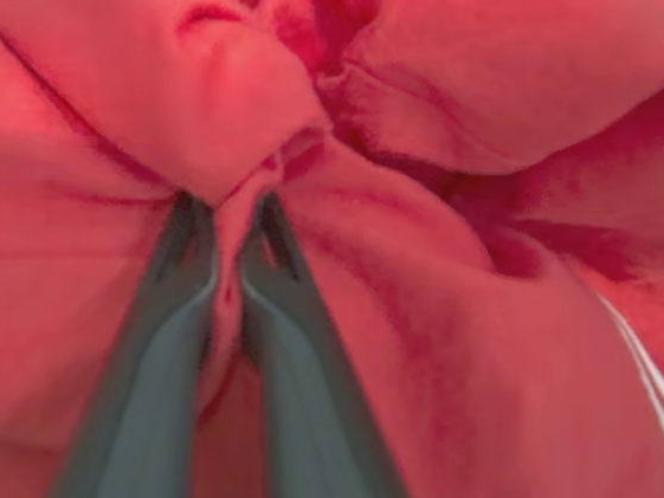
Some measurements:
<question>If I'm looking through this camera, how far away is the point at (62, 8)? Measure in cm.</question>
<answer>9.0</answer>
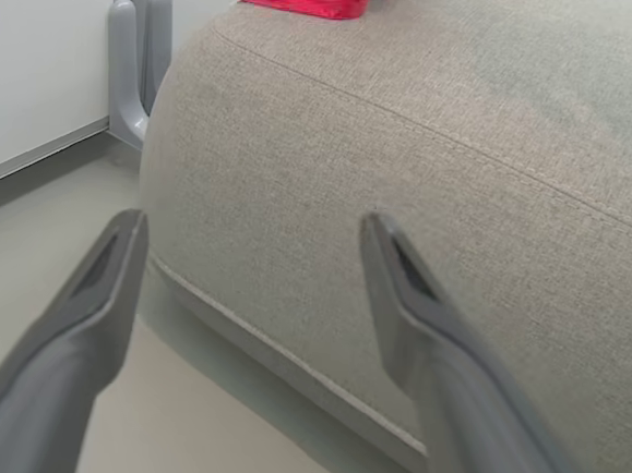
<question>If I'm looking through this camera, how far away is the point at (247, 134)? Measure in cm.</question>
<answer>36.2</answer>
